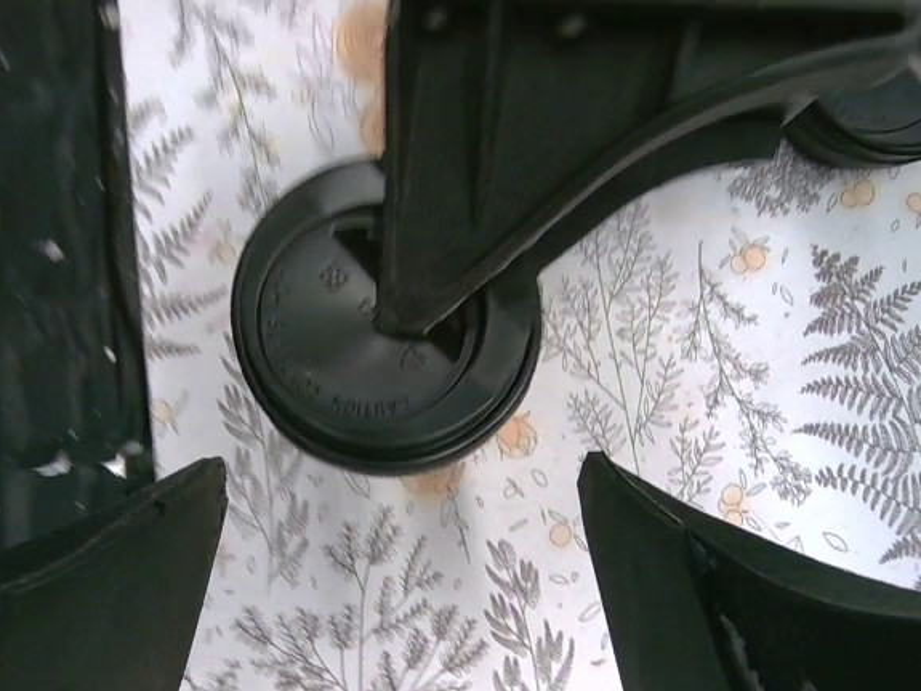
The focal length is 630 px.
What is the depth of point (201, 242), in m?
0.272
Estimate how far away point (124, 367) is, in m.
0.271
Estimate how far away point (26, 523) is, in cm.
26.5
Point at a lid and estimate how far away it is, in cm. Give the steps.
Location: (316, 345)
Opposite edges: (247, 245), (508, 419)
Span in pixels = sqrt((508 - 247)**2 + (419 - 245)**2) = 314 px
Actual span ~ 8.5 cm
Depth = focal length * actual span / span in pixels = 630 * 8.5 / 314 = 17.1 cm
